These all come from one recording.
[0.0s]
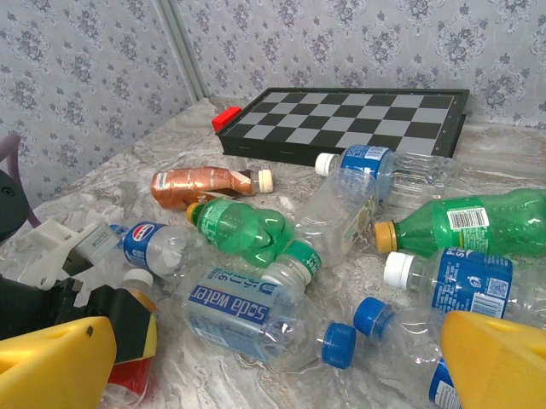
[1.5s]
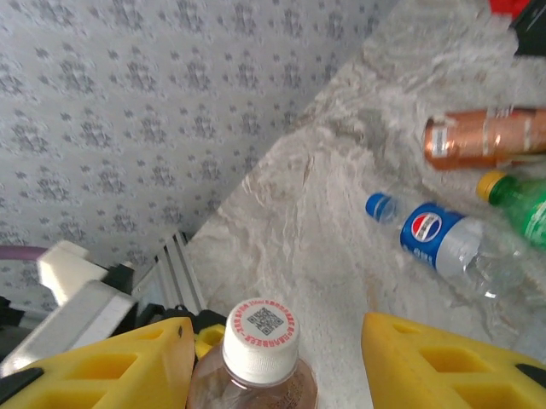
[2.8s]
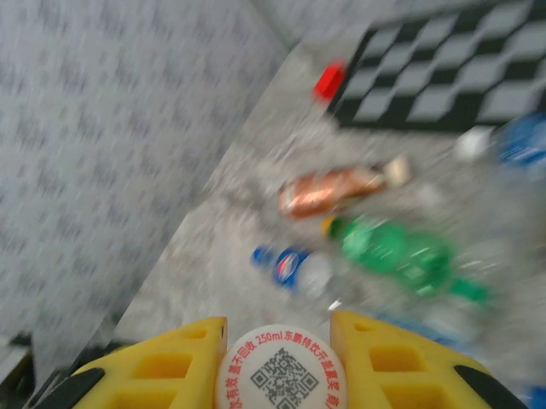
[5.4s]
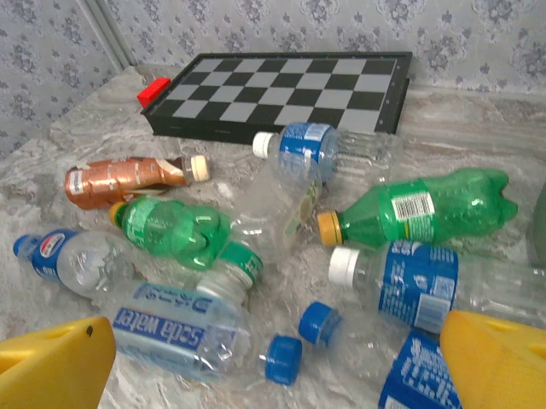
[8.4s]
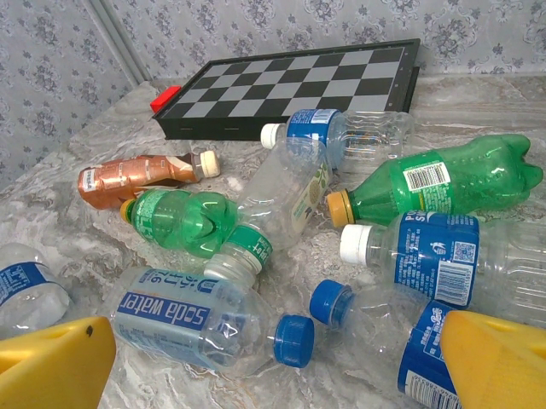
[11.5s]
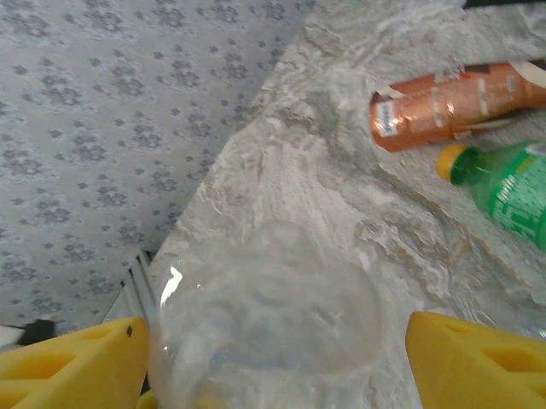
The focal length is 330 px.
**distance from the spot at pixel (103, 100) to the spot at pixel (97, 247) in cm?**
25.1 cm.

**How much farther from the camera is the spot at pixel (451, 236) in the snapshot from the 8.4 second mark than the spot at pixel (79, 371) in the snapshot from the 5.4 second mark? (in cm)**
12.6 cm.

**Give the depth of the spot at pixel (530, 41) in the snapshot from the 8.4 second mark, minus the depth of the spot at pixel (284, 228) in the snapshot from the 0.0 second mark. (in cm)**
6.7 cm.

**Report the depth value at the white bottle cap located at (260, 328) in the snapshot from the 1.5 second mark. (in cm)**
13.0 cm.

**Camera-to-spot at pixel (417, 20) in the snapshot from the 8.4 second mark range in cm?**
44.8 cm.

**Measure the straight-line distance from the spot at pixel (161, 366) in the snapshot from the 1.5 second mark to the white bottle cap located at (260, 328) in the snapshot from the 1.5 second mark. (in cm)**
6.4 cm.

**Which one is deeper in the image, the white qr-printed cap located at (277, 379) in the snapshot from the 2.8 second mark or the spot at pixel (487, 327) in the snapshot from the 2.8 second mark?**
The spot at pixel (487, 327) in the snapshot from the 2.8 second mark.

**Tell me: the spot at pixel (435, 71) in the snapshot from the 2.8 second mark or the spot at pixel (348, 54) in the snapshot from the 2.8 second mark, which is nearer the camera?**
The spot at pixel (435, 71) in the snapshot from the 2.8 second mark.

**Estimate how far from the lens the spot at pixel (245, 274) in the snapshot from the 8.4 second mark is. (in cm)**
26.4 cm.

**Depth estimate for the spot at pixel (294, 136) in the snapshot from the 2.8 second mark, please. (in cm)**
59.1 cm.

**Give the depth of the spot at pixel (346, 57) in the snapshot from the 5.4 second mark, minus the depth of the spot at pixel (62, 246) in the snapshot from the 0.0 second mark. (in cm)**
20.9 cm.

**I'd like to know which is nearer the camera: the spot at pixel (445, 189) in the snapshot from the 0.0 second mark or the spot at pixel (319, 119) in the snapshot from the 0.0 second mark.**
The spot at pixel (445, 189) in the snapshot from the 0.0 second mark.

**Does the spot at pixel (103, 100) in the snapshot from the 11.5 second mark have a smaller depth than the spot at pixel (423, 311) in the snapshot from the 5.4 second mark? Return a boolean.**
False

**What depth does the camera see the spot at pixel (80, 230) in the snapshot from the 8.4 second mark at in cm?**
42.3 cm.

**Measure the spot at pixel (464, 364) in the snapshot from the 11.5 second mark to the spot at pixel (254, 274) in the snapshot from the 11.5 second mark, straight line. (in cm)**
33.0 cm.

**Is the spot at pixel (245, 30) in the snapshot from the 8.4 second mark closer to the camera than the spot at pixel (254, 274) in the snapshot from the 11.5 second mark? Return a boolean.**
False

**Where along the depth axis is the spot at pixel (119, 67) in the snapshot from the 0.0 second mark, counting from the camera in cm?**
70.8 cm.

